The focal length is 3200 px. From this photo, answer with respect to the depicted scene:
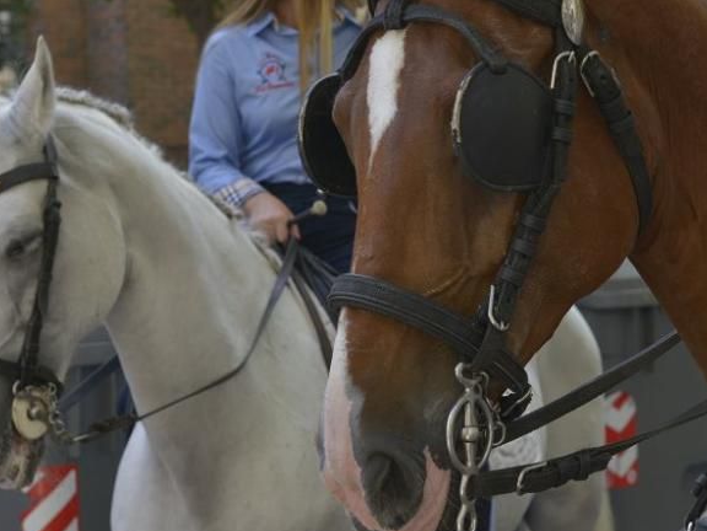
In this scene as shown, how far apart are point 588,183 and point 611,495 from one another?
334 inches

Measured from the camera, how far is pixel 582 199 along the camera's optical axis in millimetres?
4152

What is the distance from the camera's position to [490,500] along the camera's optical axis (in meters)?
8.29

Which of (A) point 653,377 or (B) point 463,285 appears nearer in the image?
(B) point 463,285

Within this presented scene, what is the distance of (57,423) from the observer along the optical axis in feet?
23.0

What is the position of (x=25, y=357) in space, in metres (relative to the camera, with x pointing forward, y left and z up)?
(6.87, 0.71, -0.20)

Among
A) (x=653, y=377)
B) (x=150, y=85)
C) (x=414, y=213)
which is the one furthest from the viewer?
(x=150, y=85)

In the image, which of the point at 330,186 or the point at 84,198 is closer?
the point at 330,186

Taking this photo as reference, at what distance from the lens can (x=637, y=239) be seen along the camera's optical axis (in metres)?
4.48

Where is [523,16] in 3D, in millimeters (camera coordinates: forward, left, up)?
(4114, -219, 320)

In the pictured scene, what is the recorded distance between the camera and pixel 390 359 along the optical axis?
12.9 feet

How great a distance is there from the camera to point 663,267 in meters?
4.55

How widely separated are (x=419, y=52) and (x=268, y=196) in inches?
162

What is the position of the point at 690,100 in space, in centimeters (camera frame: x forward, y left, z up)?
(443, -47, 23)

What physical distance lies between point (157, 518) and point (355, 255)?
3358 millimetres

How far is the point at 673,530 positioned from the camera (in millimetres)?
13283

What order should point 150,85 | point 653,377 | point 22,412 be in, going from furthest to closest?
point 150,85 > point 653,377 > point 22,412

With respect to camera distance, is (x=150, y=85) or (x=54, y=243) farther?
(x=150, y=85)

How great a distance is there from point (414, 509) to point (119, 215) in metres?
3.41

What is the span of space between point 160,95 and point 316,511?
26807mm

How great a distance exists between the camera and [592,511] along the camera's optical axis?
9555 mm

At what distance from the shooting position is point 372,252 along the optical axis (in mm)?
4036

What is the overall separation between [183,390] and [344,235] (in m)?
1.33
